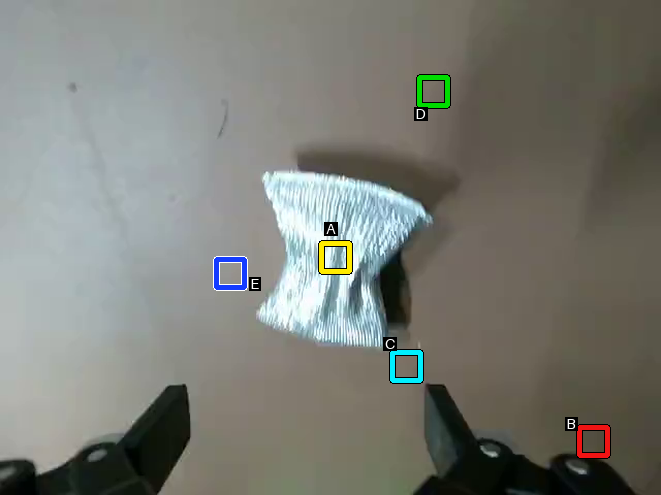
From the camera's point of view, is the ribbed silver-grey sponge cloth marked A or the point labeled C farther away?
The point labeled C
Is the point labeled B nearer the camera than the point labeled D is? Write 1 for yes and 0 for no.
0
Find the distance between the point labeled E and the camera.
10.5 inches
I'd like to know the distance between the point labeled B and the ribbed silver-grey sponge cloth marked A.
10.4 inches
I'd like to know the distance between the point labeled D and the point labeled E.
6.6 inches
